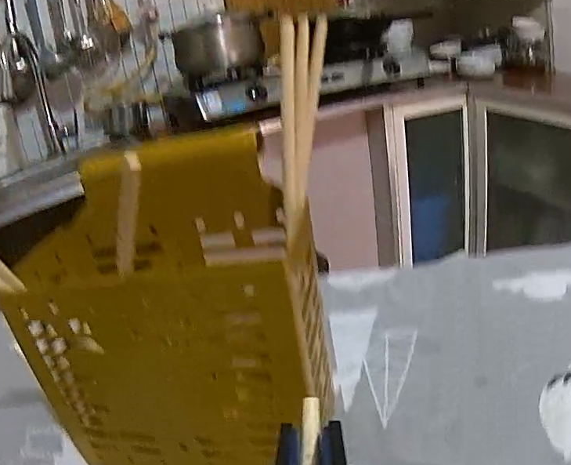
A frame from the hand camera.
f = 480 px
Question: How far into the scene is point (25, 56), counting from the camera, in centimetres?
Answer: I'd say 117.2 cm.

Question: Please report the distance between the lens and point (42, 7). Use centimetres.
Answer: Around 122.8 cm.

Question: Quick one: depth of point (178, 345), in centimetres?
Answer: Roughly 20.3 cm from the viewpoint.

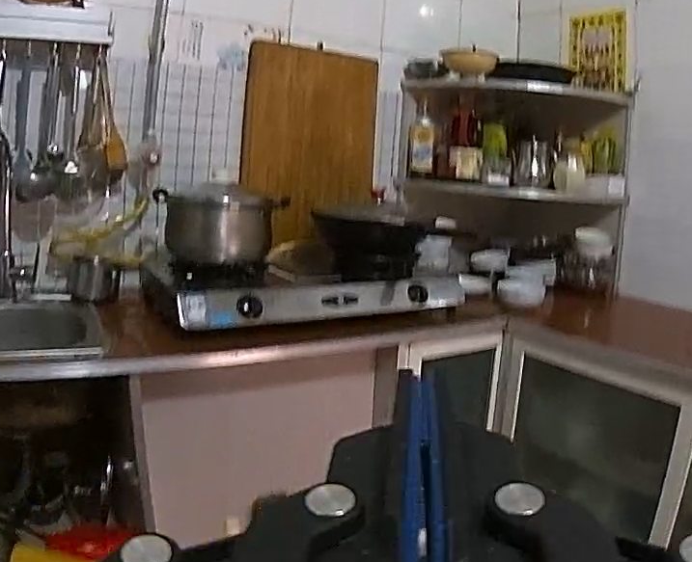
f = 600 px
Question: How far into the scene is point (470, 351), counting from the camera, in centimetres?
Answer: I'd say 142.7 cm.

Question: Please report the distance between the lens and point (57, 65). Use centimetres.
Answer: Around 128.5 cm.

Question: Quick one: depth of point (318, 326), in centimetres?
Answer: Roughly 127.2 cm from the viewpoint.

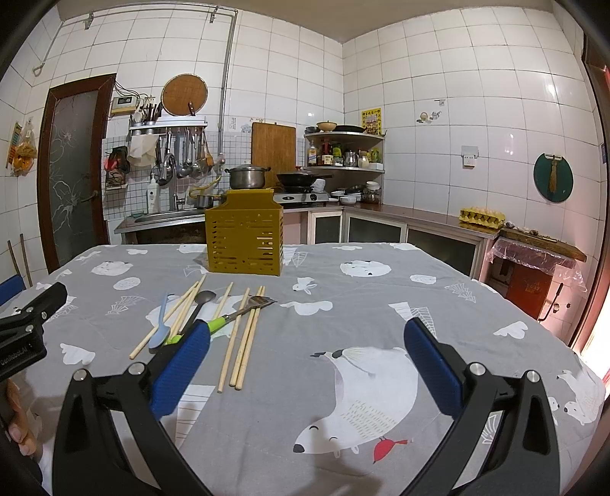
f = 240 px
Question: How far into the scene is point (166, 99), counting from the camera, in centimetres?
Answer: I'd say 124.5 cm.

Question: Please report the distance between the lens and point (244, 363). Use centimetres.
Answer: Around 22.2 cm.

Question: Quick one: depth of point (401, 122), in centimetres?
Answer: Roughly 176.7 cm from the viewpoint.

